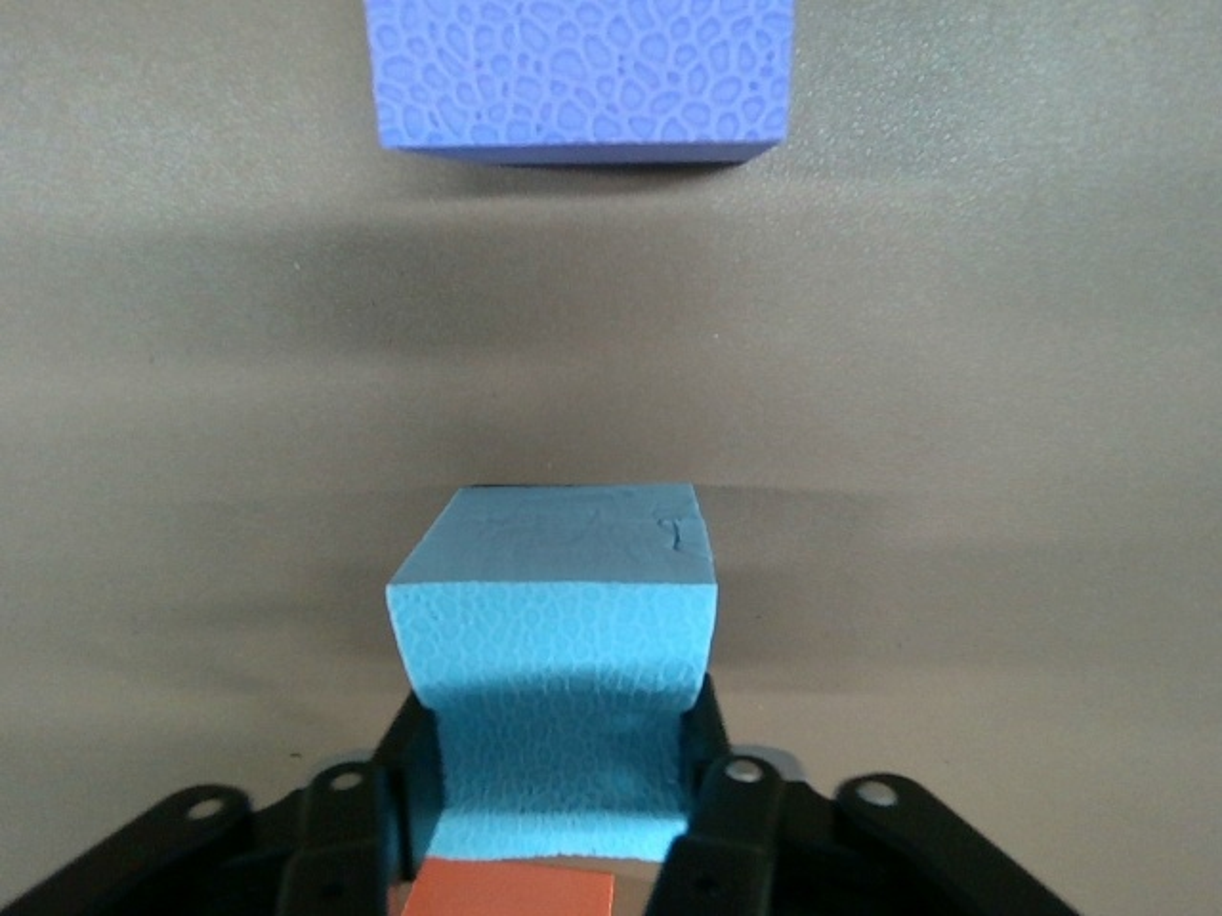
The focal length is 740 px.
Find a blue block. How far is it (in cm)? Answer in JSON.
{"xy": [485, 81], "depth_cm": 10.1}
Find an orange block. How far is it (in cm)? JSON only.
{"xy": [451, 888], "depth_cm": 23.6}
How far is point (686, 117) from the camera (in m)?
0.101
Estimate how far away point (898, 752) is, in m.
0.207
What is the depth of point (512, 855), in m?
0.161
